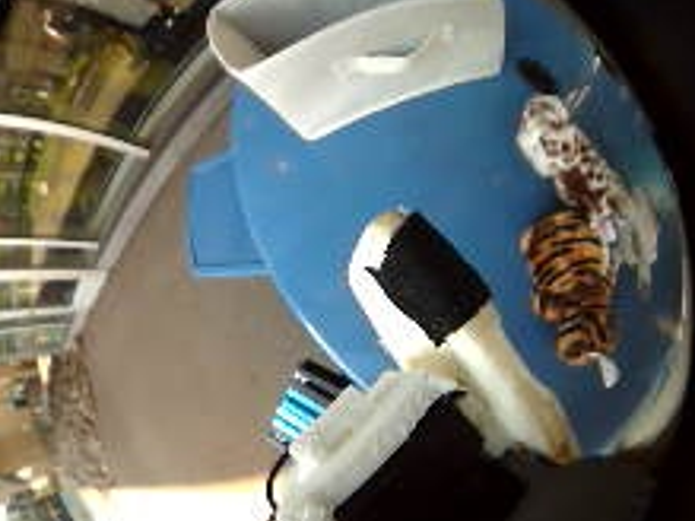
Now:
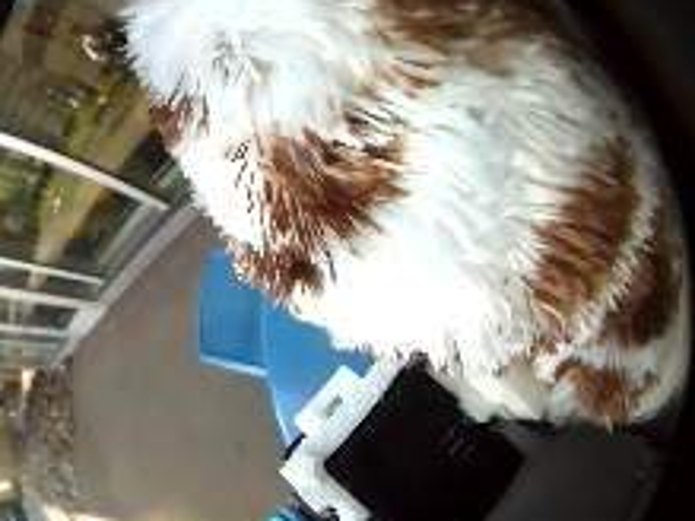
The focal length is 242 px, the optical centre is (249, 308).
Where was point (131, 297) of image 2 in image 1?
[128, 256]
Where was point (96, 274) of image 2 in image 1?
[92, 239]
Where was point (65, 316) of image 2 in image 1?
[68, 290]
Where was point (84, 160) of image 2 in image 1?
[69, 122]
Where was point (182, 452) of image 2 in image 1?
[197, 398]
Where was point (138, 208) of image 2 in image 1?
[123, 160]
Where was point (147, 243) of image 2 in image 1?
[135, 195]
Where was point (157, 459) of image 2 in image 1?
[174, 411]
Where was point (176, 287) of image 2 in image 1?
[170, 234]
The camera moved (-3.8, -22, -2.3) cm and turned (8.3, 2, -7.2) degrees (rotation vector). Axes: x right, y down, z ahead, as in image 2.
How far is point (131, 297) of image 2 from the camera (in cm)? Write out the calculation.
In image 1: (128, 256)
Lens distortion: too large to triangulate
Depth ~ 221.4 cm
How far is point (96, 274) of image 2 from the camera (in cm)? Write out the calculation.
In image 1: (92, 239)
Lens distortion: too large to triangulate
Depth ~ 205.9 cm
